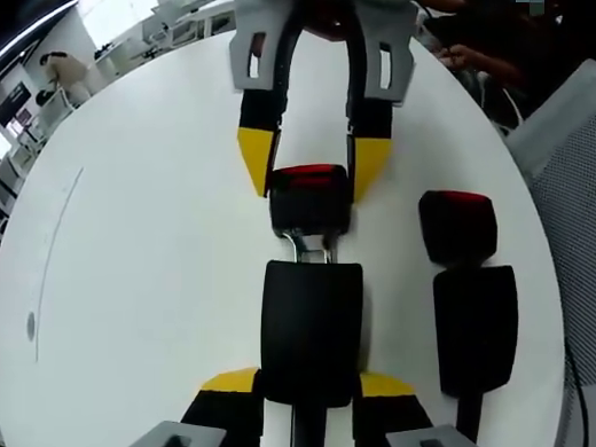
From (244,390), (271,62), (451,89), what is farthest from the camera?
(451,89)

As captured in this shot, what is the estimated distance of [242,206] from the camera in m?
0.178

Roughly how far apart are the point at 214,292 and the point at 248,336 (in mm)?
37

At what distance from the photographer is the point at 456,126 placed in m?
0.202

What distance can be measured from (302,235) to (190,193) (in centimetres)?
10.7

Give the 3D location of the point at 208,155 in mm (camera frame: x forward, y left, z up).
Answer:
(211, 84, 66)

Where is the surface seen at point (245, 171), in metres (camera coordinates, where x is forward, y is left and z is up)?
(0.194, 0.043, 0.044)

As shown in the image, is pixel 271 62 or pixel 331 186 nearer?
pixel 271 62

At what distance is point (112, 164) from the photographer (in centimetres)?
24.1

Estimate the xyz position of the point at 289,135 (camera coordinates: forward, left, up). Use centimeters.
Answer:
(20.9, 0.8, 7.9)

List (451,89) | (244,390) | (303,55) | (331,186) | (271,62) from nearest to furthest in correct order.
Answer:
(244,390)
(271,62)
(331,186)
(451,89)
(303,55)

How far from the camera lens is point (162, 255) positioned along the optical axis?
168mm

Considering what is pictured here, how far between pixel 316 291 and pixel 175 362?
4.37 inches

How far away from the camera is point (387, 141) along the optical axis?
0.133 metres

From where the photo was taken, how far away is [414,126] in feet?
0.668

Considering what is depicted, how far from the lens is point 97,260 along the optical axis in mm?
176

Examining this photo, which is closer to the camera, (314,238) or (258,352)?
(258,352)

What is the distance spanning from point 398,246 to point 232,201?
0.125 meters

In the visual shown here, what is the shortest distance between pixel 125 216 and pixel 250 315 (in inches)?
6.44

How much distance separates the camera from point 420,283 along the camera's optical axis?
5.42 inches

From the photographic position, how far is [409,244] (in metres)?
0.151

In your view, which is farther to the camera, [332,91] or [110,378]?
[332,91]

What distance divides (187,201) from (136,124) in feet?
0.692
